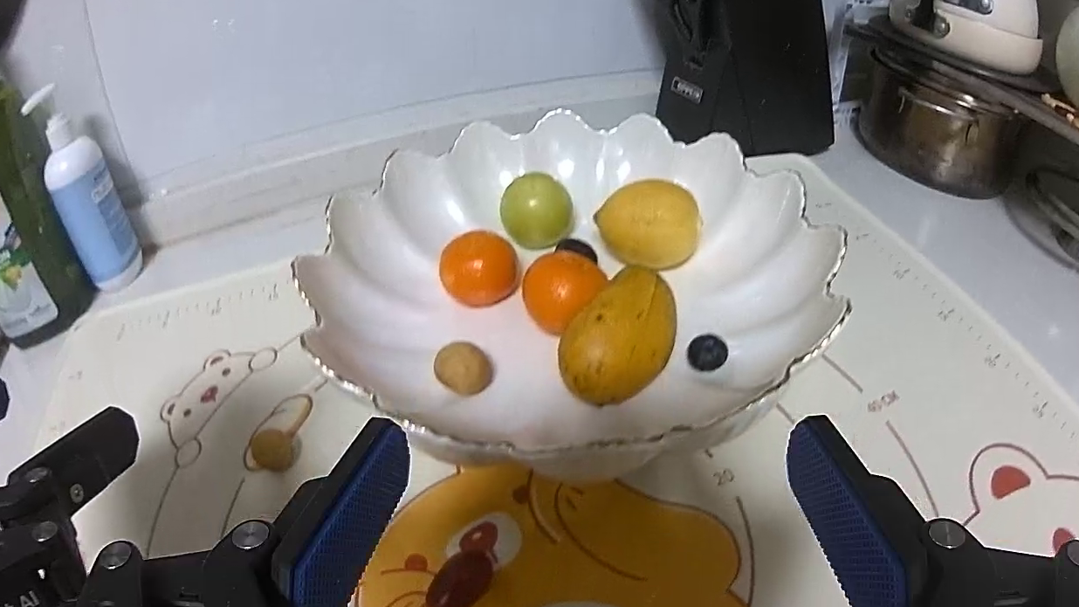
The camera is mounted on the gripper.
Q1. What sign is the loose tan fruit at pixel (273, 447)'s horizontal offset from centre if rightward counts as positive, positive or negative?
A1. Negative

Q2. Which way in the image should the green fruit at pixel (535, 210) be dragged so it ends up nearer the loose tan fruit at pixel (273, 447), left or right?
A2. Left

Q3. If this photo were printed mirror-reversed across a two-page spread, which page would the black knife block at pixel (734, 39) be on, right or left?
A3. Left

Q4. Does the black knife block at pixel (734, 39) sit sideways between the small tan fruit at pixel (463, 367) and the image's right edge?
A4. Yes

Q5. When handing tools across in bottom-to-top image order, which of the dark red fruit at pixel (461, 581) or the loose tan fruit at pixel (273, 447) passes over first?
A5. The dark red fruit

